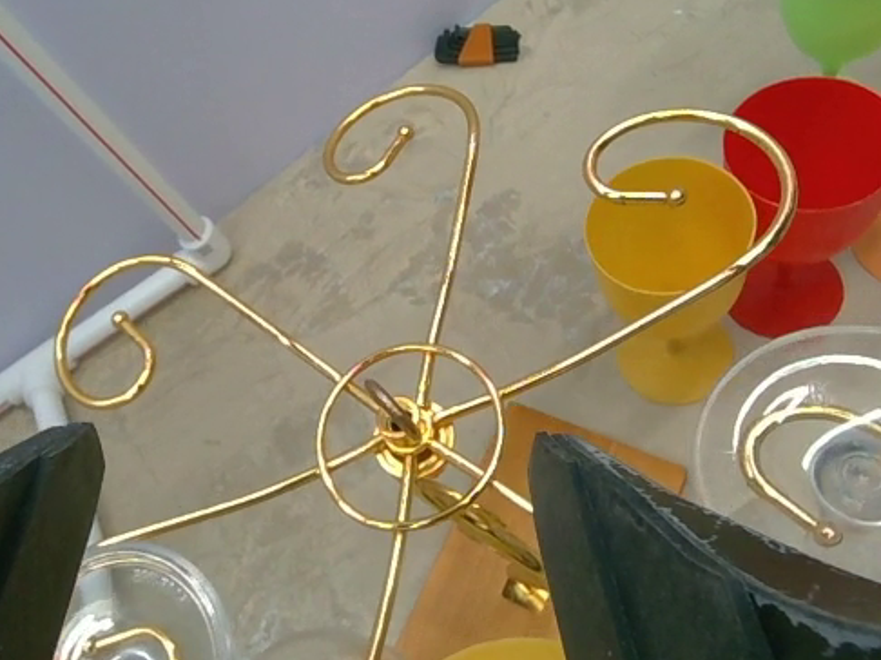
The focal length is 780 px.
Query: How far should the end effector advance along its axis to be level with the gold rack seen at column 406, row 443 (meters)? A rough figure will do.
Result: 0.04 m along the approach axis.
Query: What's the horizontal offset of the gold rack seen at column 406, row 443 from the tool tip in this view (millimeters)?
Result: Should be 24 mm to the right.
